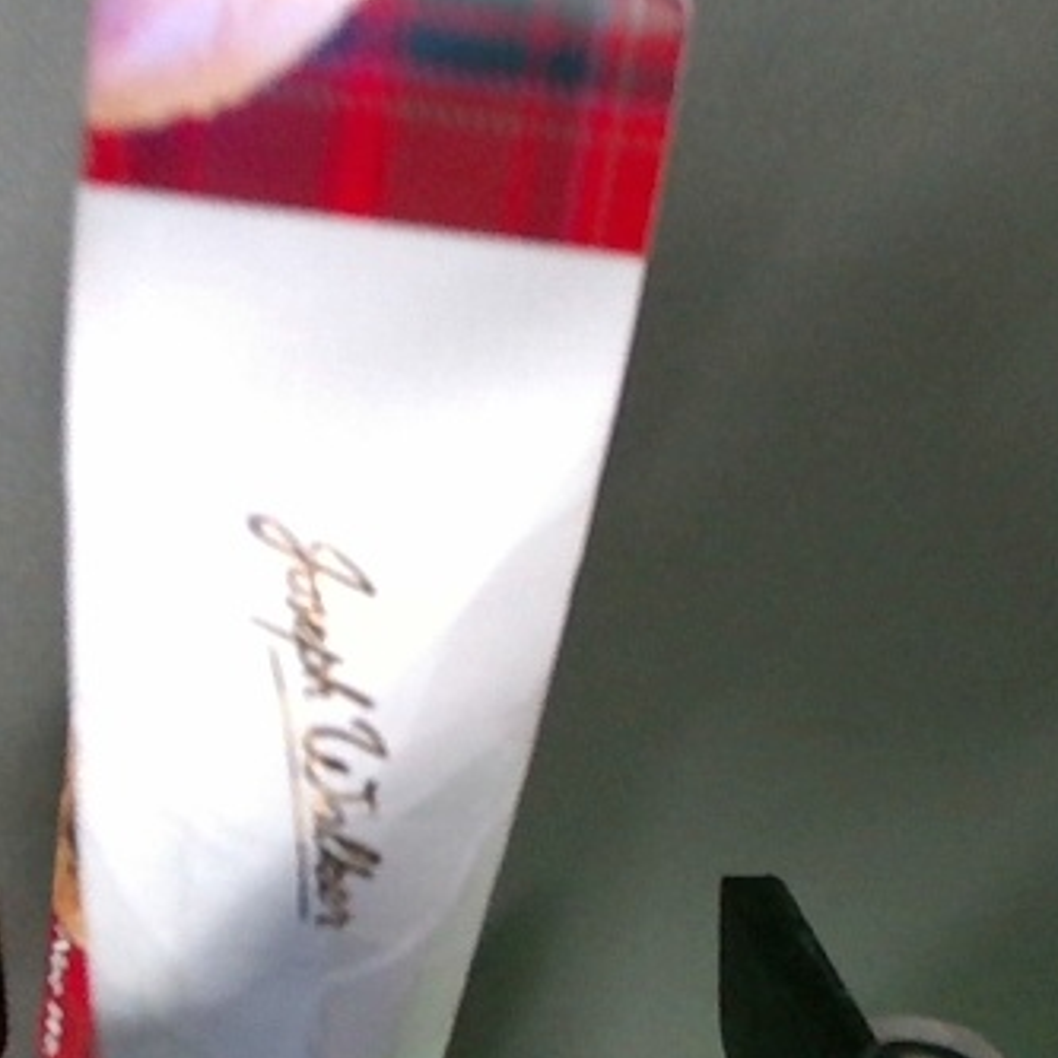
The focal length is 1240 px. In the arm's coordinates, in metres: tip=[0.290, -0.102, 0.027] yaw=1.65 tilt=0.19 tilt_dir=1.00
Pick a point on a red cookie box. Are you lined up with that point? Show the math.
Red cookie box: pixel (338, 665)
Where the gripper would land: (333, 777)
Gap right in the image ≈ -0.004 m
Gap up in the image ≈ 0.060 m
Image right, in the arm's axes = (cos(yaw), sin(yaw)) = (cos(1.65), sin(1.65)) = (-0.079, 0.997)
Image up, in the arm's axes = (-sin(yaw), cos(yaw)) = (-0.997, -0.079)
Move = gap right · image right + gap up · image up = -0.004 · (-0.079, 0.997) + 0.060 · (-0.997, -0.079) = (-0.060, -0.009) m
Goal = tip + move = (0.290, -0.102) + (-0.060, -0.009) = (0.230, -0.111) m
Length of the move = √((-0.060)² + (-0.009)²) = 0.061 m
Lined up (within 0.02 m)? 0.061 ≥ 0.02, so no
